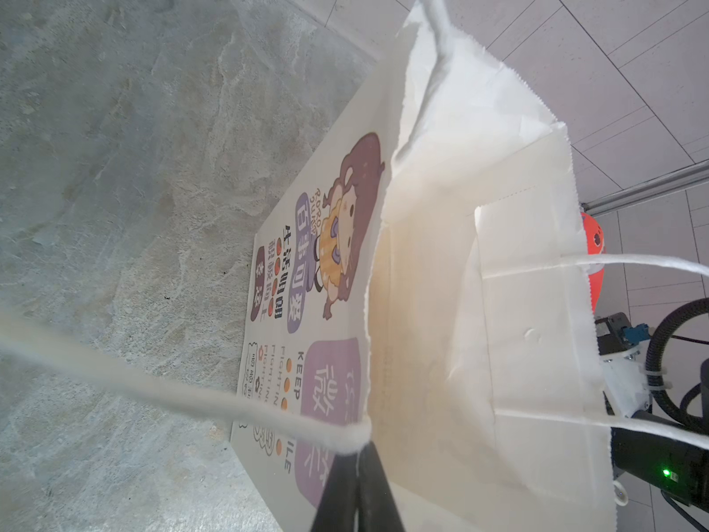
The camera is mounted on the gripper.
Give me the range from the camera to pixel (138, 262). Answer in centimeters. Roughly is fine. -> 28
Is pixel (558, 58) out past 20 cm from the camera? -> yes
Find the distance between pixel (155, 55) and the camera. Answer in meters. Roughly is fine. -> 0.33
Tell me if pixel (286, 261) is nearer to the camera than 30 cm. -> yes
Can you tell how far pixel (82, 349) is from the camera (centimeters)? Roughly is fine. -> 24
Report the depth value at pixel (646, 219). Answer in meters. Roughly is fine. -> 0.77
